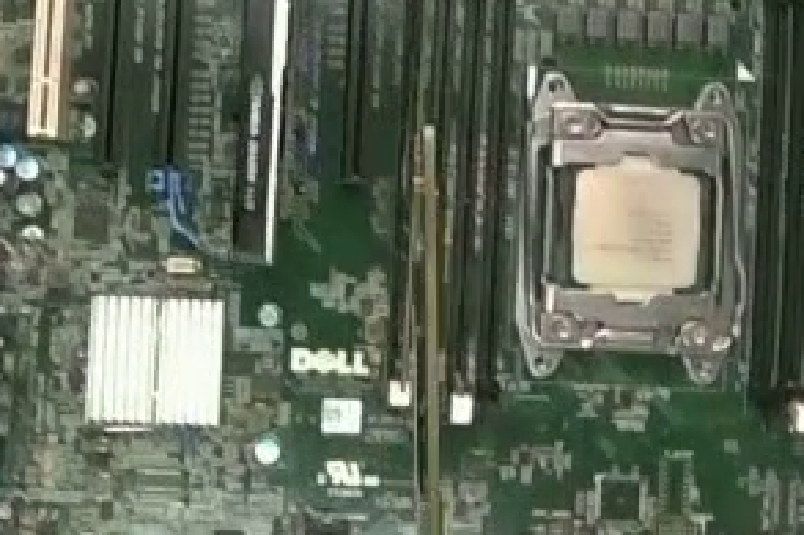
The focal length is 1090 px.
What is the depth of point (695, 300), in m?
0.366
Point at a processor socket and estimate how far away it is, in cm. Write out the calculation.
Pixel: (632, 229)
Edge pixels: (627, 351), (639, 107)
Span in the image = √((639 − 627)² + (351 − 107)²) = 244 px
Real span ≈ 8.2 cm
Distance from the camera = focal length × real span ÷ span in the image = 1090 × 8.2 ÷ 244 = 36.6 cm
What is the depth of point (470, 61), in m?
0.370
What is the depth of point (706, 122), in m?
0.370
